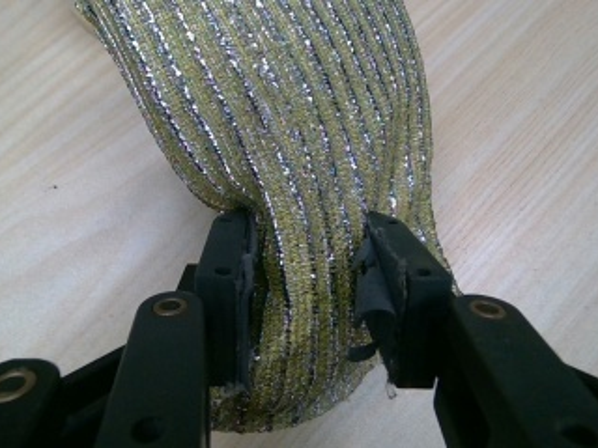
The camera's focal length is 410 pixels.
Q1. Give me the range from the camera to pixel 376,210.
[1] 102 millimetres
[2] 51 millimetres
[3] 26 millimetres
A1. 1

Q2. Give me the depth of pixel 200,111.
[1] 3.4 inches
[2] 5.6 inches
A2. 1

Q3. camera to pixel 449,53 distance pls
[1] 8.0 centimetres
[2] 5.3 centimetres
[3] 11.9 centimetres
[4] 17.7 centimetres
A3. 4

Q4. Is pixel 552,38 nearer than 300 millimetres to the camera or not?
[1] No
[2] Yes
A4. 2

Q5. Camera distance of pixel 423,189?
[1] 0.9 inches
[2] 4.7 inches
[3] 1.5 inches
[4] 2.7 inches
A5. 2

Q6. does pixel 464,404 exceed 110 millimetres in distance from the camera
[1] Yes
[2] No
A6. 2

